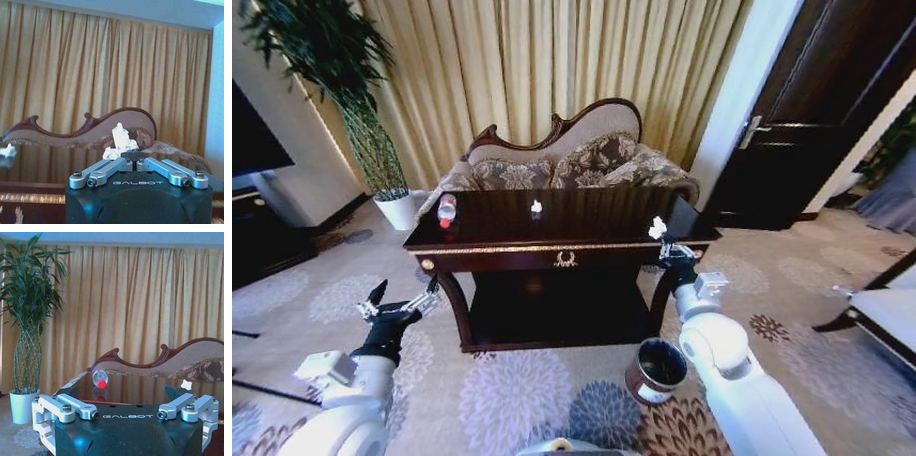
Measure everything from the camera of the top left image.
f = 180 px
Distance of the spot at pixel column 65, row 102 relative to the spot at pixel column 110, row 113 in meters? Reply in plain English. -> Just about 0.79m.
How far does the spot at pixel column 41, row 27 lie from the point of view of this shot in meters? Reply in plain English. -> Roughly 2.53m from the viewpoint.
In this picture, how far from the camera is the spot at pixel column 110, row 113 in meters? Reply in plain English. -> It's 2.08m away.
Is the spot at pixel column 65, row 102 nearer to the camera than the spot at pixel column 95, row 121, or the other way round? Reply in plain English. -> The spot at pixel column 95, row 121 is the nearer one.
